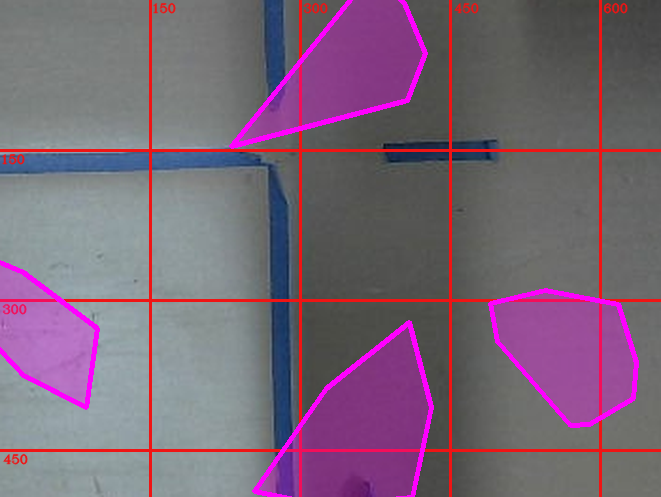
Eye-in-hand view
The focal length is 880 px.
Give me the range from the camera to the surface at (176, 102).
44.9 centimeters.
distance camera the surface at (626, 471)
50.8 centimeters.
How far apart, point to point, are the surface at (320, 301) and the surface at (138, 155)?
12.4 centimeters.
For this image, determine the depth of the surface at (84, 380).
47.2 centimeters.
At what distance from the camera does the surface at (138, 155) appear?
45.3 centimeters.
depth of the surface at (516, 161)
47.1 centimeters.
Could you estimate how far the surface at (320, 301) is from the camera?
47.6 centimeters.
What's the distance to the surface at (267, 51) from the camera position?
44.9 centimeters.
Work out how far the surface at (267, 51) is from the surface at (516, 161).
14.3 centimeters.
